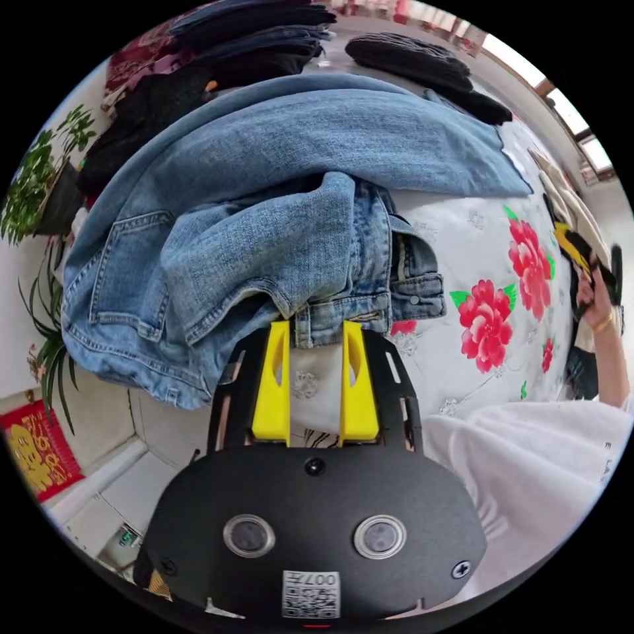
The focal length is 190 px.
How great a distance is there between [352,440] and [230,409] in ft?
0.165

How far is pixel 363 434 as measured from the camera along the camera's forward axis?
6.1 cm

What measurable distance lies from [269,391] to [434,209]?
265 mm

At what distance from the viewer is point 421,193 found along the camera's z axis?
184 millimetres

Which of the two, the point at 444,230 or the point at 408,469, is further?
the point at 444,230

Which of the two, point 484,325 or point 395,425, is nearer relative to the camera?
point 395,425

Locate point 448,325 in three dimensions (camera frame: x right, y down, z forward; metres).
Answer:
(0.149, 0.004, 0.186)

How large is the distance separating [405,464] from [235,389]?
0.073 metres

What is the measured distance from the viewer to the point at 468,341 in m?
0.186

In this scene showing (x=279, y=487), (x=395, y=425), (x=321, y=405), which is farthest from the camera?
(x=321, y=405)

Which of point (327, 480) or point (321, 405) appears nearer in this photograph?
point (327, 480)

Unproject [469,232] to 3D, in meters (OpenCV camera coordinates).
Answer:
(0.203, -0.121, 0.184)

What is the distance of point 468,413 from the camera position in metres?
0.185

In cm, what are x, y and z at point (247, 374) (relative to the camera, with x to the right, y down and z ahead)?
(-3.4, 2.4, 8.1)

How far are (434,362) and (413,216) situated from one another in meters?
0.171

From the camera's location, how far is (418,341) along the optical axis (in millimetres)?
184

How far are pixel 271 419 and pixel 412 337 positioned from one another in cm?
16.9

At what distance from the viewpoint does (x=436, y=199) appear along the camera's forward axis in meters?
0.183

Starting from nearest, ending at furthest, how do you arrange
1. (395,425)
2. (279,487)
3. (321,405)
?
1. (279,487)
2. (395,425)
3. (321,405)

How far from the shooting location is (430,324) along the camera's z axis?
7.28 inches

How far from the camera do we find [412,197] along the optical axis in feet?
0.602

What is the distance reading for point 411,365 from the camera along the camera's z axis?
182 mm

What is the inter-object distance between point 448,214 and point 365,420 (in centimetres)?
26.2
